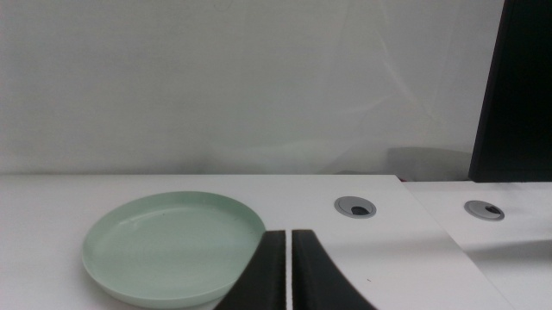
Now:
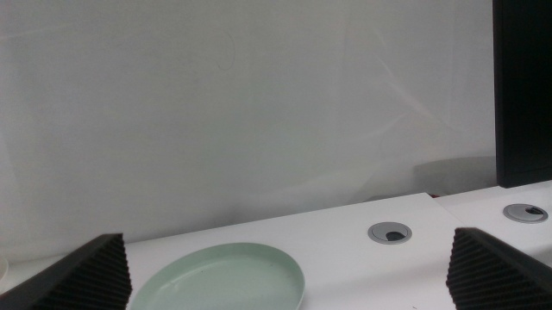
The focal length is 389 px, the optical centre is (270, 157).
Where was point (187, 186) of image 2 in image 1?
[161, 127]
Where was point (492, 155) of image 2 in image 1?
[466, 151]
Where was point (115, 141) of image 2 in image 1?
[90, 65]
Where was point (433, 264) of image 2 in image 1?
[392, 243]
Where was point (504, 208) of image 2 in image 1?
[466, 203]
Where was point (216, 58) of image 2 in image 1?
out of view
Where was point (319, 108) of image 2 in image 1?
[310, 71]
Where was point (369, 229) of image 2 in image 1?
[336, 200]
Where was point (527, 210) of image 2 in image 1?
[486, 208]
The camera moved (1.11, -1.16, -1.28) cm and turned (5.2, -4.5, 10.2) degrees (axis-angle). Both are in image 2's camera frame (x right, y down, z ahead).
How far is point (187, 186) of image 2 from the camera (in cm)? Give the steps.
Match in image 1: (161, 127)
Lens distortion: small
Without the rotation = (161, 127) rotated by (-5.2, 4.5, -10.2) degrees = (193, 179)
Disparity in y = 179 - 186 = -7 px, too small to triangulate
Depth ~ 59.3 cm
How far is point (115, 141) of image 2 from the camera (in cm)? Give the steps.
Match in image 1: (90, 65)
Lens distortion: small
Without the rotation = (90, 65) rotated by (-5.2, 4.5, -10.2) degrees = (118, 133)
Disparity in y = 133 - 141 = -8 px, too small to triangulate
Depth ~ 55.3 cm
